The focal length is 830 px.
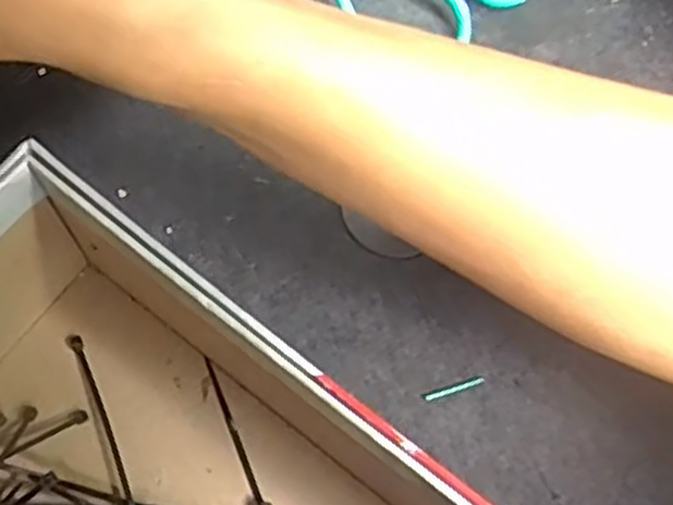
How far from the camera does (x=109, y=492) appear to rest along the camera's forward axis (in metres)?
0.30

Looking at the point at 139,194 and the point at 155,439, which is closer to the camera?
the point at 155,439

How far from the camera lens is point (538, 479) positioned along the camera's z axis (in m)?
0.33

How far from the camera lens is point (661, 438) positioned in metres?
0.34

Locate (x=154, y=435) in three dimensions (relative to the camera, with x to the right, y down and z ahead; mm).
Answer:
(-69, 69, 310)

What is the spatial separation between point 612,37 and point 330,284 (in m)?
0.18

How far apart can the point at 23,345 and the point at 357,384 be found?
13.2 cm

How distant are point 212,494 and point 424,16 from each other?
0.778 ft

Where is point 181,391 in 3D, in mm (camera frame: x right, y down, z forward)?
(-60, 53, 315)

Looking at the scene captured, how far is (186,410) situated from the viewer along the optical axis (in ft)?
1.03

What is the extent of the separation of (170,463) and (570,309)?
6.25 inches

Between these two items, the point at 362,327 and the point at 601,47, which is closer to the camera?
the point at 362,327

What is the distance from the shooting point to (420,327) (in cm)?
34.2

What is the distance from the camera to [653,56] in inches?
15.44

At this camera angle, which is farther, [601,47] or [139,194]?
[601,47]

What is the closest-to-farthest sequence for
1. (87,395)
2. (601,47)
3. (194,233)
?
(87,395) < (194,233) < (601,47)

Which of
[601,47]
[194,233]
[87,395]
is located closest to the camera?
[87,395]

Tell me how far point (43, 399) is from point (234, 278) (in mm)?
89

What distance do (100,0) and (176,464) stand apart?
18.3 cm

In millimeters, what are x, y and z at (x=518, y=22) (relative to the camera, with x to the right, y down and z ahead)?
(84, -107, 393)

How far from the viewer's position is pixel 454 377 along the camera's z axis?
1.106 feet

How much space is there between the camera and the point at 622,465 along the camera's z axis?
33.8 centimetres

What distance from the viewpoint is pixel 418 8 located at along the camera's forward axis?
1.304 feet
